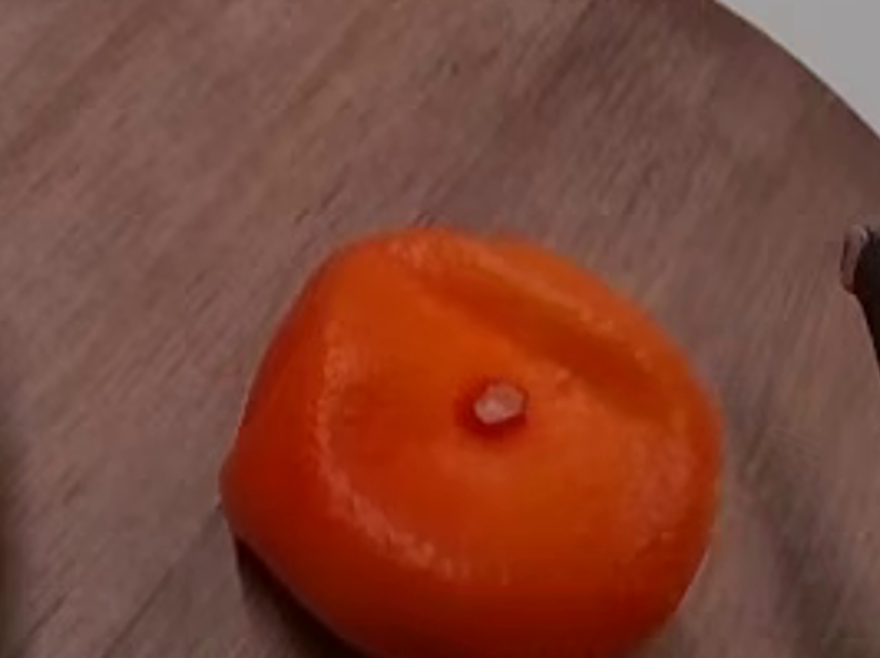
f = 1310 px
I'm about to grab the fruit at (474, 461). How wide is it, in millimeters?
38 millimeters
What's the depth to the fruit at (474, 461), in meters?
0.10 meters
